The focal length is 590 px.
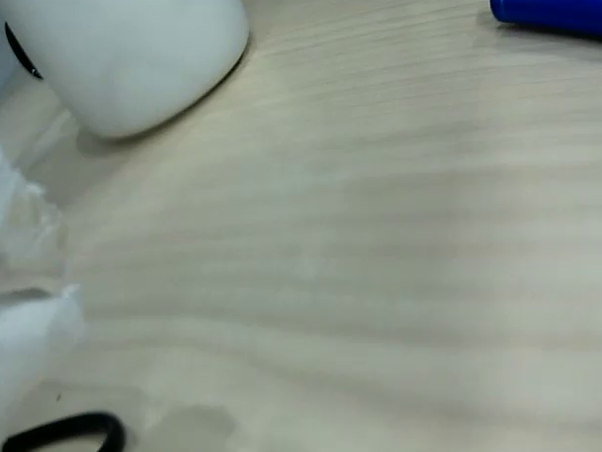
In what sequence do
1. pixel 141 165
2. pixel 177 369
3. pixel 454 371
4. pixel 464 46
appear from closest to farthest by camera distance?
pixel 454 371 → pixel 177 369 → pixel 464 46 → pixel 141 165

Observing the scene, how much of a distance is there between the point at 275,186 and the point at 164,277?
0.036 metres

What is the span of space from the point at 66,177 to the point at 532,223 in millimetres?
187

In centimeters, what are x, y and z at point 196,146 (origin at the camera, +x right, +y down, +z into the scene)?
(-3.4, -2.5, 18.5)

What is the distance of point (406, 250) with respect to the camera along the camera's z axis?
4.47 inches

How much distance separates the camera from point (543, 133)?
0.391 ft

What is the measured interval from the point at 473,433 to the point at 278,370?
0.040 meters

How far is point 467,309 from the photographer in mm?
98

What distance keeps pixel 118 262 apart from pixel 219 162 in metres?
0.042

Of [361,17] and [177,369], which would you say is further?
[361,17]

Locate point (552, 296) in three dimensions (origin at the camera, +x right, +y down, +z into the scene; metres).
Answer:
(0.042, 0.012, 0.091)

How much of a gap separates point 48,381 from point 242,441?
67 mm

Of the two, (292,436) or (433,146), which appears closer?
(292,436)

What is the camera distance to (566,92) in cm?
12.5

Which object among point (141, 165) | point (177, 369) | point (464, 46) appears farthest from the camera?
point (141, 165)

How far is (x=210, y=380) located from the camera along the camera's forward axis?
11.2 centimetres

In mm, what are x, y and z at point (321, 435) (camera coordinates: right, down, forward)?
(3, 35, 93)

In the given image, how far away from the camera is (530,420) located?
0.078 m

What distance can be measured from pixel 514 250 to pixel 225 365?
6.0 centimetres

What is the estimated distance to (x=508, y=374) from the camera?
0.085 m

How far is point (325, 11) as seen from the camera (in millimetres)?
223

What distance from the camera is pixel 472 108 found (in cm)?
13.6

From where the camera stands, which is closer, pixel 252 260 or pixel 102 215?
pixel 252 260
